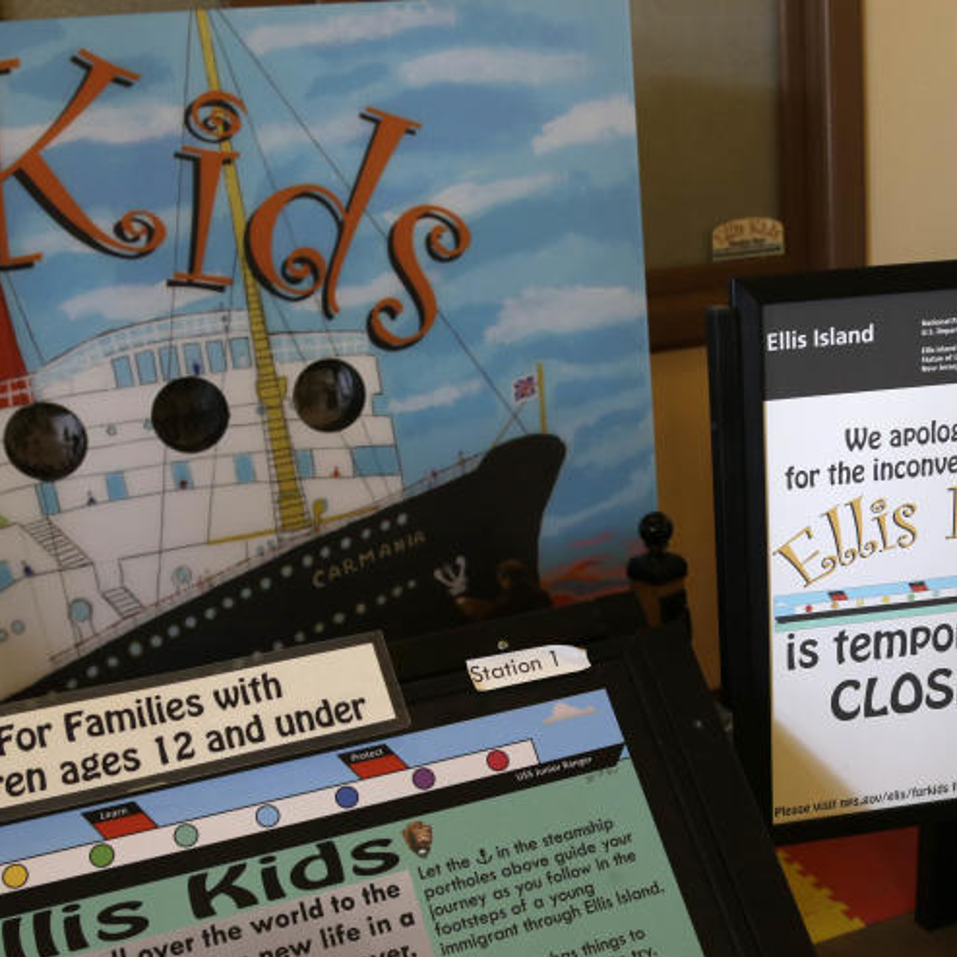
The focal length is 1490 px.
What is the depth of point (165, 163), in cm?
203.9
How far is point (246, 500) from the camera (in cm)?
216.0
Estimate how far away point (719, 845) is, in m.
1.782
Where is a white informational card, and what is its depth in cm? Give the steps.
Position in the image: (923, 543)
Edges: (895, 806), (946, 291)
Span in pixels = √((946 - 895)² + (806 - 291)²) = 518 px
Real span ≈ 69.0 cm
Depth = focal length × real span / span in pixels = 1490 × 69.0 / 518 = 198.5 cm
